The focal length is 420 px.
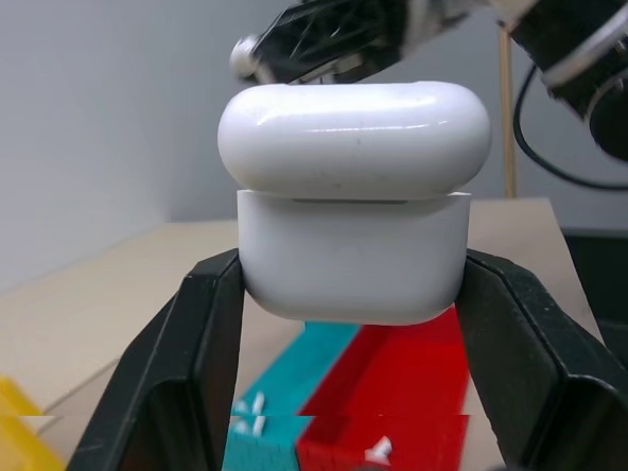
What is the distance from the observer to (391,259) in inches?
3.35

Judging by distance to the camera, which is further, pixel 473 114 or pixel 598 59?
pixel 598 59

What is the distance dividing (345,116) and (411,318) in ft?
0.144

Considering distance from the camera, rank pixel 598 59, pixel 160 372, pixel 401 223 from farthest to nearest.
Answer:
pixel 598 59
pixel 401 223
pixel 160 372

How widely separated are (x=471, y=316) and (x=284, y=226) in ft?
0.142

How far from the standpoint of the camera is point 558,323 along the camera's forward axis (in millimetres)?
66

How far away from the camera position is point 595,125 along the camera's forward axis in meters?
0.267

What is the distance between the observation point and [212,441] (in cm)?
6.5

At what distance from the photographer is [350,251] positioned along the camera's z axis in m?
0.086

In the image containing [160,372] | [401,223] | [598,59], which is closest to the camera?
[160,372]

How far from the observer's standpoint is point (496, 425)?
7.5cm

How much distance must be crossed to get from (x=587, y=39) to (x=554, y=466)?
0.889ft

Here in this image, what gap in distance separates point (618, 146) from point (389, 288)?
26.3 cm

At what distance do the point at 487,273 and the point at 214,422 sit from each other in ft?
0.185

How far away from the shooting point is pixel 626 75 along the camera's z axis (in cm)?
25.0

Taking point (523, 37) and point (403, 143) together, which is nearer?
point (403, 143)

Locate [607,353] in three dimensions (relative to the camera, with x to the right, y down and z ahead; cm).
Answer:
(4.3, 1.7, 6.1)

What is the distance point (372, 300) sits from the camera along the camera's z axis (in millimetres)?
87

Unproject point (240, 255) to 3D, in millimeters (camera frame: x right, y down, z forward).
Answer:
(-16, 4, 92)

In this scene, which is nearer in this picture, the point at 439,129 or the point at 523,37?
the point at 439,129

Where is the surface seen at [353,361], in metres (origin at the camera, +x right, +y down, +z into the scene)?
(0.028, 0.087, 0.289)

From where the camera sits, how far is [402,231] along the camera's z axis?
0.084m

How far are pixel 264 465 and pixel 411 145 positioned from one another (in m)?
0.207
